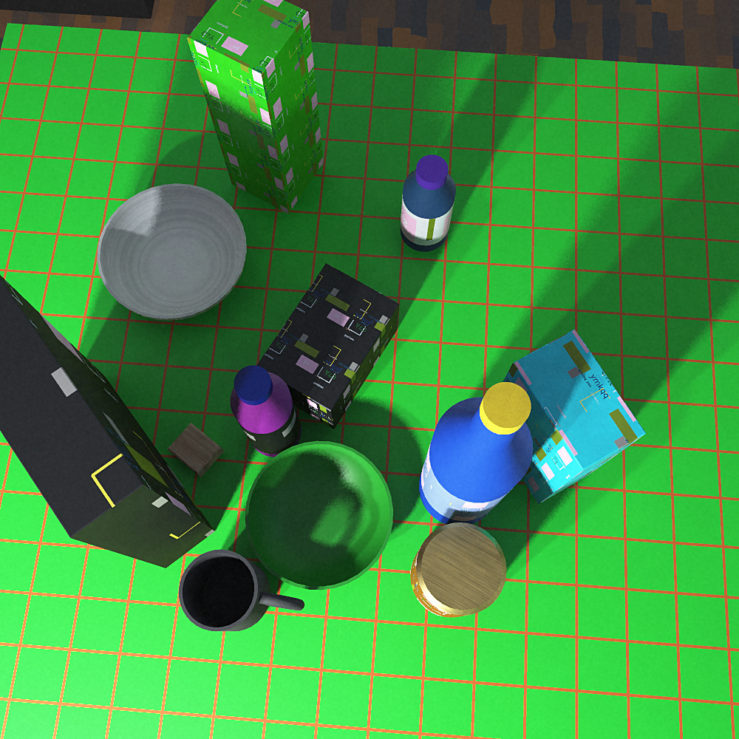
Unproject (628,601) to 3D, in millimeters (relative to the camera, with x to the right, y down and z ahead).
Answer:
(242, 216, 764)

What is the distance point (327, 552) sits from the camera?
0.774 meters

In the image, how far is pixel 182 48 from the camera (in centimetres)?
95.4

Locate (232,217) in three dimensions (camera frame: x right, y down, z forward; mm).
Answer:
(-142, -158, 851)

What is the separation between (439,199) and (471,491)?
31.0cm

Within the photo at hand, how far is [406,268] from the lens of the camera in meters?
0.868

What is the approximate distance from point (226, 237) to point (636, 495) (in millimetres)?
492

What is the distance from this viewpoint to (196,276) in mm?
861

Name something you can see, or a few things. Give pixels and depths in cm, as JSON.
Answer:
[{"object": "mug", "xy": [227, 593], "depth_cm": 76.2}, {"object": "can", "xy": [458, 570], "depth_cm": 66.5}]

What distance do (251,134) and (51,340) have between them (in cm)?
28.4

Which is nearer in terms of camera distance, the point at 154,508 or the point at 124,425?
the point at 154,508

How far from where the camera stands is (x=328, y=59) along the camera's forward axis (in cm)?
94.9

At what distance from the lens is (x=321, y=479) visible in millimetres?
795

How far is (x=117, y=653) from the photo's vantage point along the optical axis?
2.461 ft

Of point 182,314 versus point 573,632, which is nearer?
point 573,632

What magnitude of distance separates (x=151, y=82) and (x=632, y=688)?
31.97 inches

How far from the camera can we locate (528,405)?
510 mm

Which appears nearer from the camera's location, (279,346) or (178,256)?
(279,346)
